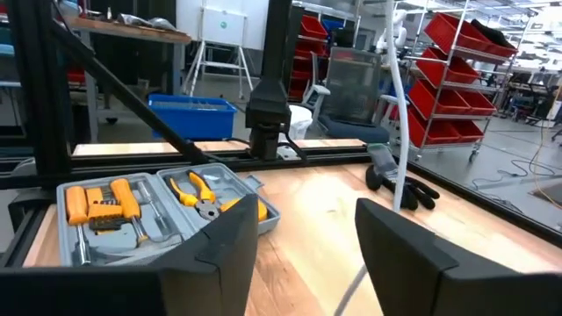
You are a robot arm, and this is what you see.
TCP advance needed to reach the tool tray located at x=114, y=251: 15 cm
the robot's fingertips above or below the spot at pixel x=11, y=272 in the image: Above
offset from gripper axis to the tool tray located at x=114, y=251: Left: 19 cm, down: 14 cm
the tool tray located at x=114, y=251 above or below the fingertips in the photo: Below
